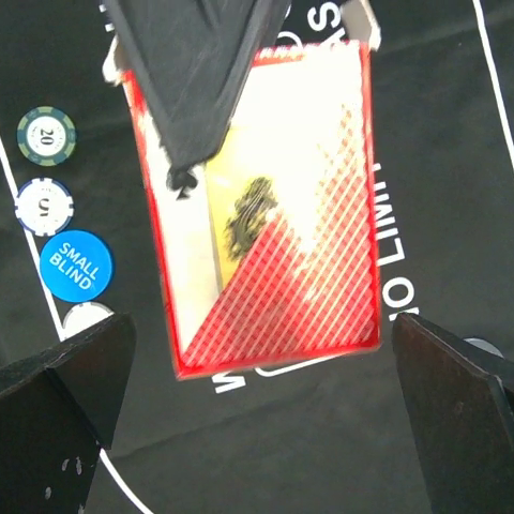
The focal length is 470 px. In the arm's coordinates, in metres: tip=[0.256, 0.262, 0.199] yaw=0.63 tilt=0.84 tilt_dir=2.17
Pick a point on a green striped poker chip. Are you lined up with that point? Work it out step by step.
Green striped poker chip: at (46, 129)
Where the gripper would land, going straight down: (263, 321)
Error right in the picture ≈ -0.141 m
Error up in the picture ≈ 0.104 m
Picture right, in the arm's axes = (cos(yaw), sin(yaw)) = (cos(0.63), sin(0.63)) = (0.808, 0.589)
Picture up, in the arm's axes = (-sin(yaw), cos(yaw)) = (-0.589, 0.808)
Move = error right × picture right + error up × picture up = -0.141 × (0.808, 0.589) + 0.104 × (-0.589, 0.808) = (-0.175, 0.001) m
New position = tip + move = (0.256, 0.262) + (-0.175, 0.001) = (0.081, 0.263) m
Distance to move = √((-0.175)² + 0.001²) = 0.175 m
Lined up (within 0.02 m)? 0.175 ≥ 0.02, so no
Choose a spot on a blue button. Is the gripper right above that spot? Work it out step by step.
Blue button: at (74, 259)
Where the gripper would land, going straight down: (263, 321)
Error right in the picture ≈ -0.124 m
Error up in the picture ≈ 0.015 m
Picture right, in the arm's axes = (cos(yaw), sin(yaw)) = (cos(0.63), sin(0.63)) = (0.808, 0.589)
Picture up, in the arm's axes = (-sin(yaw), cos(yaw)) = (-0.589, 0.808)
Move = error right × picture right + error up × picture up = -0.124 × (0.808, 0.589) + 0.015 × (-0.589, 0.808) = (-0.109, -0.061) m
New position = tip + move = (0.256, 0.262) + (-0.109, -0.061) = (0.147, 0.201) m
Distance to move = √((-0.109)² + (-0.061)²) = 0.125 m
Lined up (within 0.02 m)? 0.125 ≥ 0.02, so no
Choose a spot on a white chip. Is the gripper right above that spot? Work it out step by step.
White chip: at (43, 198)
Where the gripper would land, going straight down: (263, 321)
Error right in the picture ≈ -0.144 m
Error up in the picture ≈ 0.057 m
Picture right, in the arm's axes = (cos(yaw), sin(yaw)) = (cos(0.63), sin(0.63)) = (0.808, 0.589)
Picture up, in the arm's axes = (-sin(yaw), cos(yaw)) = (-0.589, 0.808)
Move = error right × picture right + error up × picture up = -0.144 × (0.808, 0.589) + 0.057 × (-0.589, 0.808) = (-0.150, -0.039) m
New position = tip + move = (0.256, 0.262) + (-0.150, -0.039) = (0.106, 0.223) m
Distance to move = √((-0.150)² + (-0.039)²) = 0.155 m
Lined up (within 0.02 m)? 0.155 ≥ 0.02, so no
